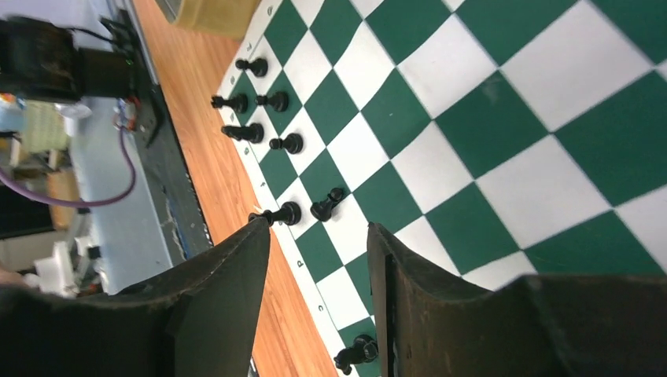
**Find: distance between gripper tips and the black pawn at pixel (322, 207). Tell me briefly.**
From the end effector fingertips to the black pawn at pixel (322, 207) it is 81 mm.

